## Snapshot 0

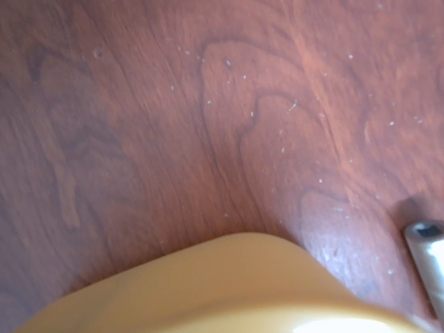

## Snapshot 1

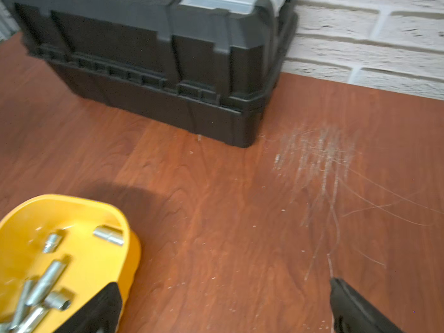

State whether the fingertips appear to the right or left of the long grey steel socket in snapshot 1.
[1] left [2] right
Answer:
[2]
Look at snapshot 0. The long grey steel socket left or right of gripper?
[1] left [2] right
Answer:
[2]
